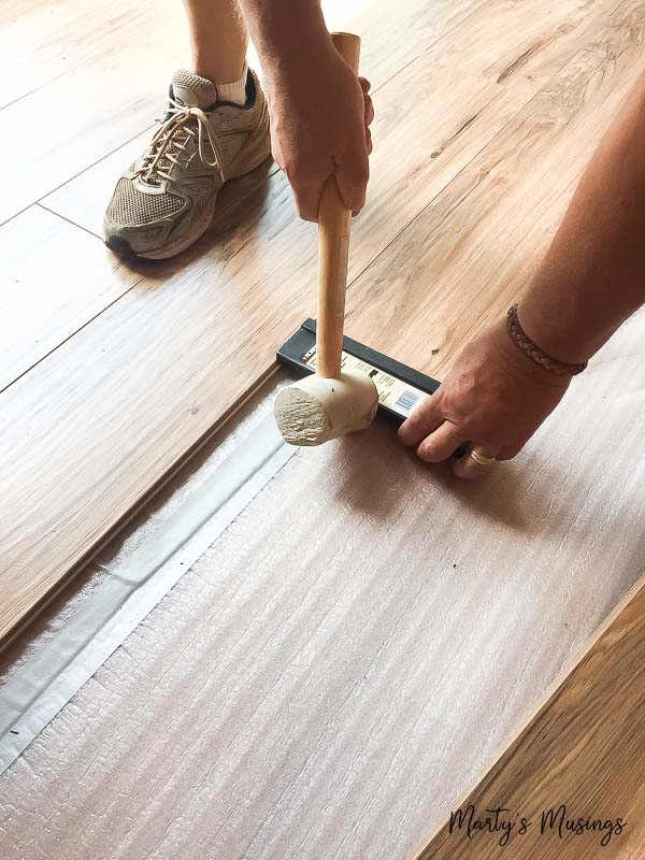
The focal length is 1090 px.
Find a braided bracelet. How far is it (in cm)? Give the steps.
Pixel: (536, 349)
Edge pixels: (506, 321), (574, 375)
Apparent size = √((574 − 506)² + (375 − 321)²) = 87 px
True size ≈ 6.6 cm
Distance from the camera = focal length × true size / apparent size = 1090 × 6.6 / 87 = 82.7 cm
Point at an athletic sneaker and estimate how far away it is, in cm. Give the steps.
Pixel: (185, 169)
Edge pixels: (123, 253), (254, 74)
Apparent size = √((254 − 123)² + (253 − 74)²) = 222 px
True size ≈ 23.0 cm
Distance from the camera = focal length × true size / apparent size = 1090 × 23.0 / 222 = 112.9 cm
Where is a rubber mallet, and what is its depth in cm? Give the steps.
Pixel: (329, 385)
Edge pixels: (319, 443), (348, 33)
Apparent size = √((348 − 319)² + (443 − 33)²) = 411 px
True size ≈ 34.1 cm
Distance from the camera = focal length × true size / apparent size = 1090 × 34.1 / 411 = 90.4 cm
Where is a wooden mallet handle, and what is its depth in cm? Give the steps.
Pixel: (332, 253)
Edge pixels: (326, 375), (345, 33)
Apparent size = √((345 − 326)² + (375 − 33)²) = 343 px
True size ≈ 27.1 cm
Distance from the camera = focal length × true size / apparent size = 1090 × 27.1 / 343 = 86.1 cm
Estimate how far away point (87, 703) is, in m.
0.837
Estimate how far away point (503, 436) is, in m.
0.872
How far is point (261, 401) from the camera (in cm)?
101.1
